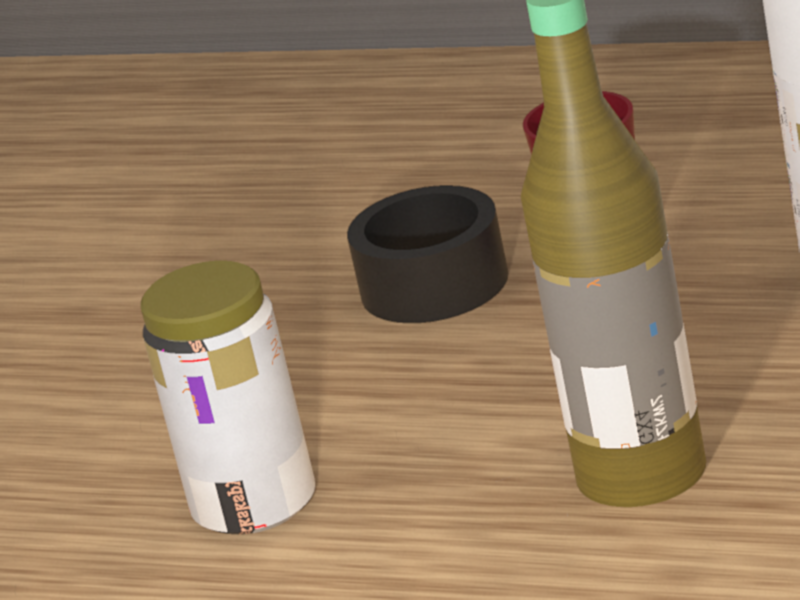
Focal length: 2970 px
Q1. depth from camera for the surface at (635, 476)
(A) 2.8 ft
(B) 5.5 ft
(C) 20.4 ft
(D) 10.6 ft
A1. B

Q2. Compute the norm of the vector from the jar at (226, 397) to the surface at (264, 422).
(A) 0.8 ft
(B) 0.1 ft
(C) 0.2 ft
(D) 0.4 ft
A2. B

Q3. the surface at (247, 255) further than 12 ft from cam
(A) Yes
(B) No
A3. B

